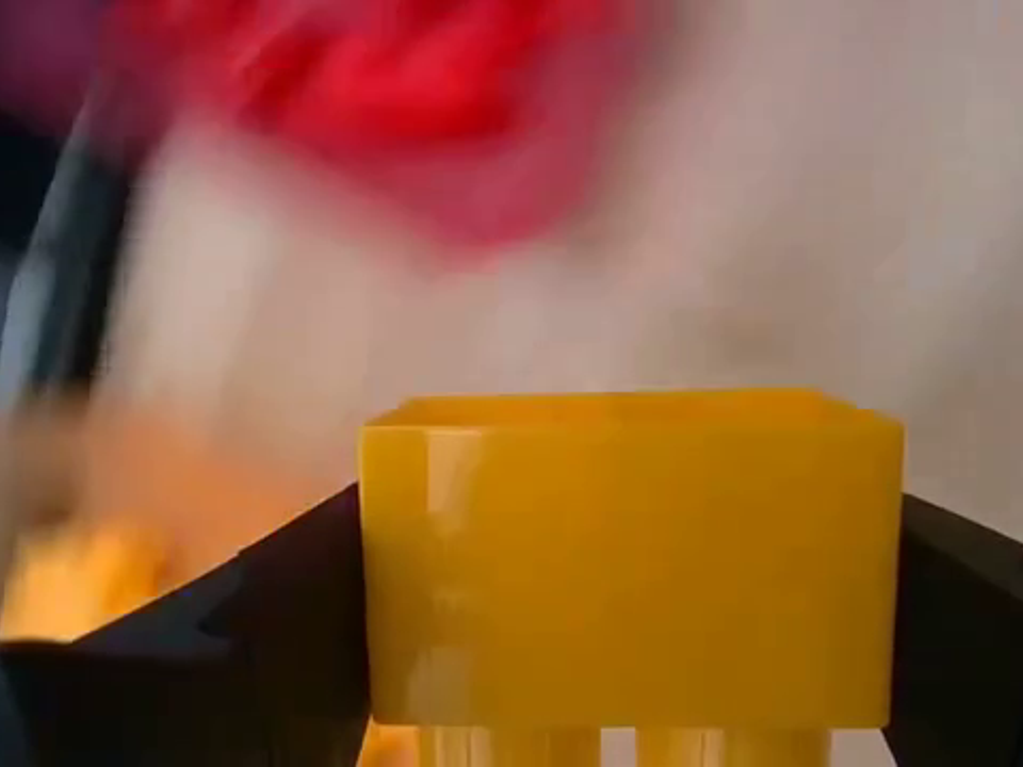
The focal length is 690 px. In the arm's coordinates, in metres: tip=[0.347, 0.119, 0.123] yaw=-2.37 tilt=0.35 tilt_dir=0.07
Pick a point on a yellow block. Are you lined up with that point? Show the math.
Yellow block: at (629, 557)
Where the gripper would land: (602, 510)
Offset right in the image: about 0.009 m
Offset up in the image: about 0.005 m, after correcting for the viewing angle (in raw pixels, the point is below the landing spot)
Image right, in the arm's axes = (cos(yaw), sin(yaw)) = (cos(-2.37), sin(-2.37)) = (-0.717, -0.697)
Image up, in the arm's axes = (-sin(yaw), cos(yaw)) = (0.697, -0.717)
Move = offset right * image right + offset up * image up = 0.009 * (-0.717, -0.697) + 0.005 * (0.697, -0.717) = (-0.003, -0.010) m
New position = tip + move = (0.347, 0.119) + (-0.003, -0.010) = (0.344, 0.109) m
Length of the move = sqrt((-0.003)^2 + (-0.010)^2) = 0.010 m
Lined up (within 0.02 m)? 0.010 < 0.02, so yes
